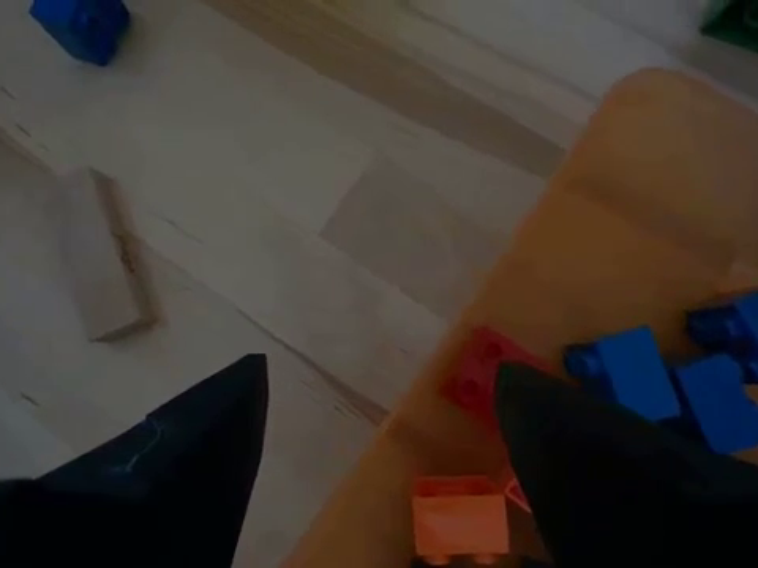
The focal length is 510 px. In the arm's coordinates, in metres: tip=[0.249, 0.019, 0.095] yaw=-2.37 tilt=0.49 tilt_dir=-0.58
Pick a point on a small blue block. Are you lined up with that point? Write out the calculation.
Small blue block: at (616, 365)
Where the gripper would land: (394, 360)
Offset right in the image ≈ 0.078 m
Offset up in the image ≈ -0.002 m
Image right, in the arm's axes = (cos(yaw), sin(yaw)) = (cos(-2.37), sin(-2.37)) = (-0.717, -0.697)
Image up, in the arm's axes = (-sin(yaw), cos(yaw)) = (0.697, -0.717)
Move = offset right × image right + offset up × image up = 0.078 × (-0.717, -0.697) + (-0.002) × (0.697, -0.717) = (-0.057, -0.053) m
Target = tip + move = (0.249, 0.019) + (-0.057, -0.053) = (0.192, -0.034) m
Distance to move = √((-0.057)² + (-0.053)²) = 0.078 m
Lined up (within 0.02 m)? 0.078 ≥ 0.02, so no
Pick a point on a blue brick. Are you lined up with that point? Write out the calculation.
Blue brick: at (757, 328)
Where the gripper would land: (394, 360)
Offset right in the image ≈ 0.126 m
Offset up in the image ≈ 0.012 m
Image right, in the arm's axes = (cos(yaw), sin(yaw)) = (cos(-2.37), sin(-2.37)) = (-0.717, -0.697)
Image up, in the arm's axes = (-sin(yaw), cos(yaw)) = (0.697, -0.717)
Move = offset right × image right + offset up × image up = 0.126 × (-0.717, -0.697) + 0.012 × (0.697, -0.717) = (-0.082, -0.096) m
Target = tip + move = (0.249, 0.019) + (-0.082, -0.096) = (0.167, -0.077) m
Distance to move = √((-0.082)² + (-0.096)²) = 0.126 m
Lined up (within 0.02 m)? 0.126 ≥ 0.02, so no
